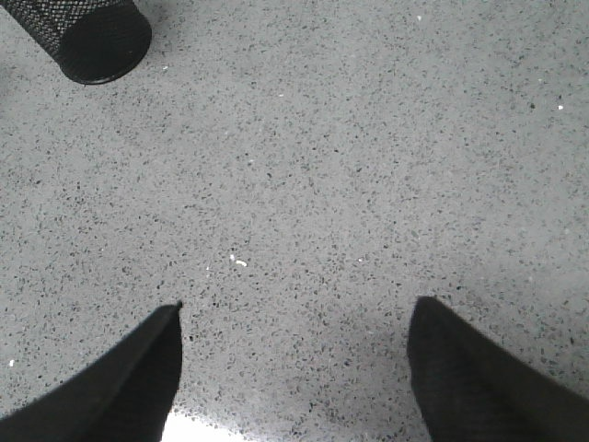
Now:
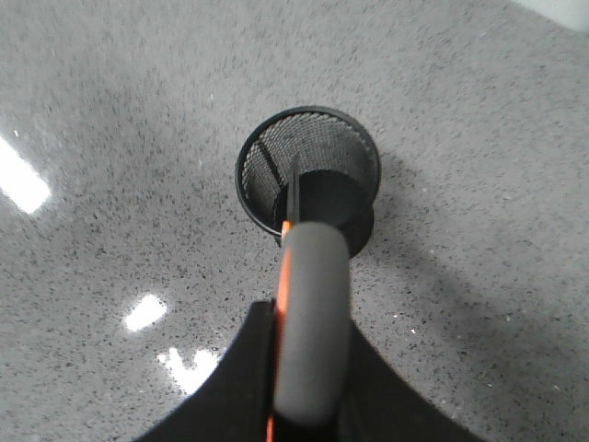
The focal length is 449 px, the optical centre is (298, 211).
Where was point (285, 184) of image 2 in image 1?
[60, 30]
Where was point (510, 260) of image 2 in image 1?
[268, 12]
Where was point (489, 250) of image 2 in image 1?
[250, 13]
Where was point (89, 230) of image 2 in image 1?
out of view
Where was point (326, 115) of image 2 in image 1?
out of view
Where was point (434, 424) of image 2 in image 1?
on the gripper
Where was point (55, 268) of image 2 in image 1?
out of view
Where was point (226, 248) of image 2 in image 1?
[26, 106]
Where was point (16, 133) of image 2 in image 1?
out of view
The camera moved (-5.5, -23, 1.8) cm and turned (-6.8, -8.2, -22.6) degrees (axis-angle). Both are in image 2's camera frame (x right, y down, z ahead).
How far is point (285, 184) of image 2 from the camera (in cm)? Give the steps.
Same point in image 1: (60, 30)
Lens distortion: small
With the camera's turn undone = (60, 30) rotated by (6.8, 8.2, 22.6) degrees = (220, -91)
Disparity in y = -91 - 184 = -275 px
Pixels from centre = -91 - 211 = -302 px
Depth = (focal length * move down - pixels from centre * move ahead) / disparity = (449 * (-23) - (-302) * 1.8) / (-275) = (-10327 - (-543.6)) / (-275) = -9783.4 / (-275) = 35.6 cm
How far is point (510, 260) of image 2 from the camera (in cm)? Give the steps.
Same point in image 1: (268, 12)
Lens distortion: small
With the camera's turn undone = (268, 12) rotated by (6.8, 8.2, 22.6) degrees = (427, -40)
Disparity in y = -40 - 260 = -300 px
Pixels from centre = -40 - 211 = -251 px
Depth = (focal length * move down - pixels from centre * move ahead) / disparity = (449 * (-23) - (-251) * 1.8) / (-300) = (-10327 - (-451.8)) / (-300) = -9875.2 / (-300) = 32.9 cm
